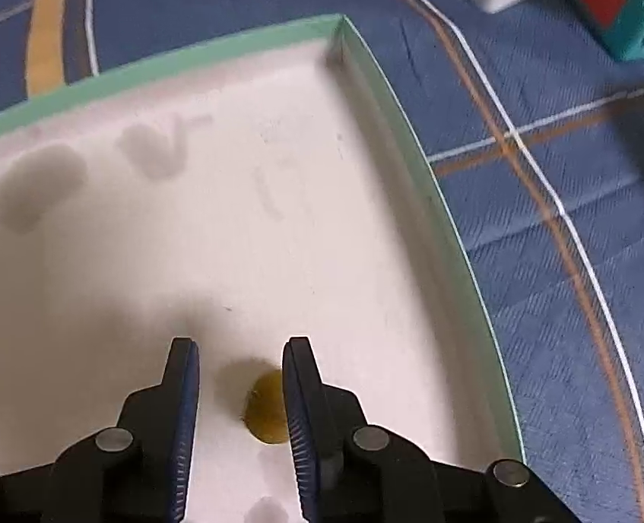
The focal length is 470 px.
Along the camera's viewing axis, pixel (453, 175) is 20.7 cm out.
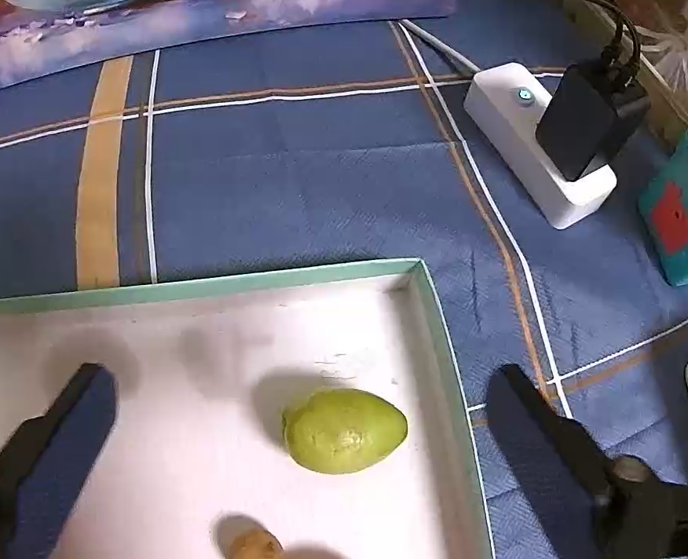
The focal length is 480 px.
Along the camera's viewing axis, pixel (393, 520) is 20.2 cm out.
